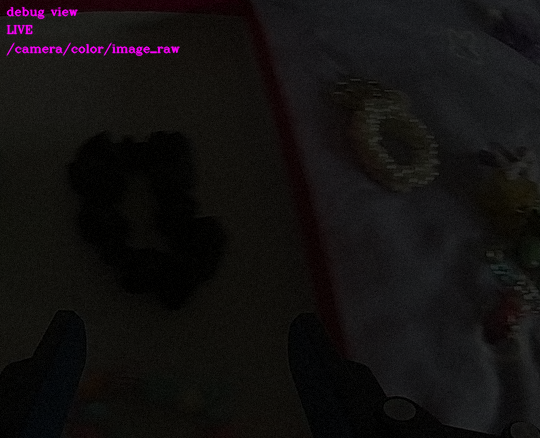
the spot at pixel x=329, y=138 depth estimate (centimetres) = 25
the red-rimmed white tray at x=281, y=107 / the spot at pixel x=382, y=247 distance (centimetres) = 9
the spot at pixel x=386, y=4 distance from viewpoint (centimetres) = 34
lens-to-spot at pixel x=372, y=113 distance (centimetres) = 26
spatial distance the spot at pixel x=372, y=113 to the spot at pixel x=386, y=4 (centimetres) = 15
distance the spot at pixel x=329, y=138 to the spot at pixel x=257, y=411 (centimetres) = 15
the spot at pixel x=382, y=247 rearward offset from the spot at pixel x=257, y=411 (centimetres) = 6
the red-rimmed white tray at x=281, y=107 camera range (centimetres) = 22
